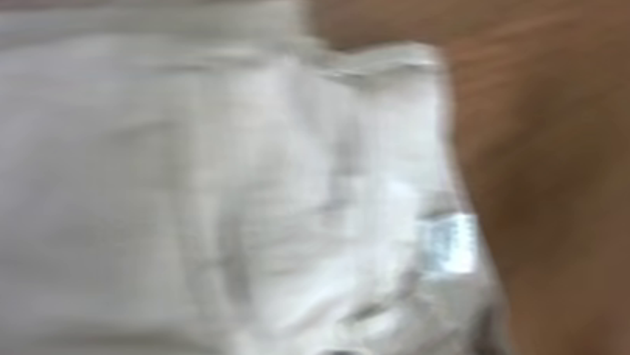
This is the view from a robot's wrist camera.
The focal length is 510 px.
camera depth of pixel (353, 337) (centimetres):
26.0
larger camera distance pixel (409, 30) or pixel (66, 277):
pixel (409, 30)
pixel (33, 218) camera range (centimetres):
24.2
